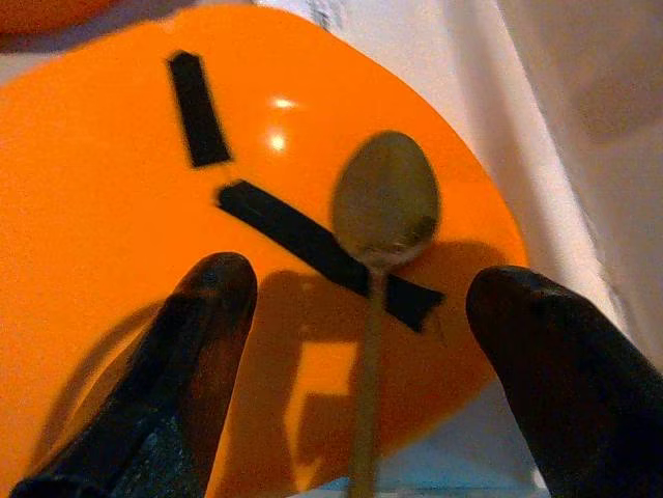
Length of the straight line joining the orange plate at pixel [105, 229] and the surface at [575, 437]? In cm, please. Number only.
14.9
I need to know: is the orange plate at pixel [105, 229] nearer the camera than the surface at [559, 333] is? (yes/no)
No
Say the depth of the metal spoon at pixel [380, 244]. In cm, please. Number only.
14.0
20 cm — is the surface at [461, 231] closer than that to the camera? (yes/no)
Yes
